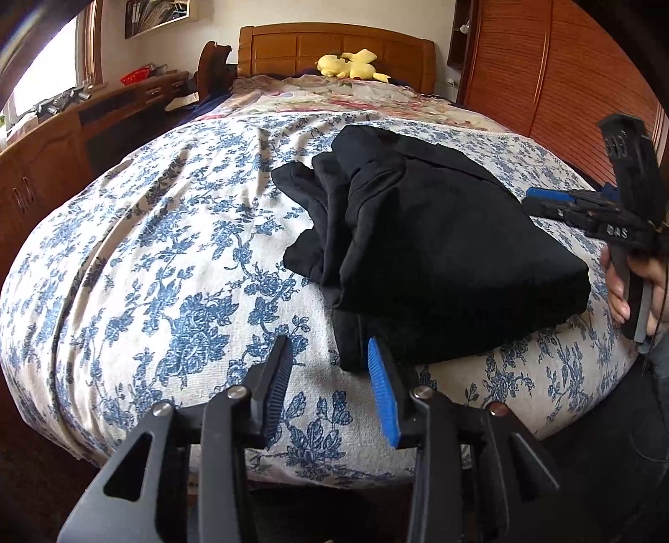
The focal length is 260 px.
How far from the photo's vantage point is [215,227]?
0.229 metres

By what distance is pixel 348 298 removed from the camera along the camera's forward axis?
11.7 cm

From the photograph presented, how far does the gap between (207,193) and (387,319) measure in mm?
288

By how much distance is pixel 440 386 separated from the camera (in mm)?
131

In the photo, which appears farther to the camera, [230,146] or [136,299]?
[230,146]

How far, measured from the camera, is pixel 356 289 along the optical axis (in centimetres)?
11.4

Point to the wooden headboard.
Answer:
(335, 46)

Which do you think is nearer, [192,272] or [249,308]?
[249,308]

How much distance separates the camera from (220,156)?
0.387 meters

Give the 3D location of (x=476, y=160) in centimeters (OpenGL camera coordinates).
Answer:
(34.1, 27.9, -49.6)

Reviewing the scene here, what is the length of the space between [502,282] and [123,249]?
0.320 m

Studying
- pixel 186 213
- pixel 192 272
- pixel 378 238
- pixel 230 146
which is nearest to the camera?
pixel 378 238

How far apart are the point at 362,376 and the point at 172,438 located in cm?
10.1

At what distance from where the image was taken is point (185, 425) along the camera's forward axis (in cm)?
5.9

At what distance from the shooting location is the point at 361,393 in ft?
0.413

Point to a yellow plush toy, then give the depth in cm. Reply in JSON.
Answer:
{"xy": [351, 65], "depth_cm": 124.0}

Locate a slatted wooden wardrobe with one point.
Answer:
[544,84]

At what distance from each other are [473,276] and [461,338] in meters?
0.039

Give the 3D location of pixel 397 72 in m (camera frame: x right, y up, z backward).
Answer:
(0.477, 1.494, -1.384)

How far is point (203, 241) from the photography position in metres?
0.215

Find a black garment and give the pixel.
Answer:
(439, 247)
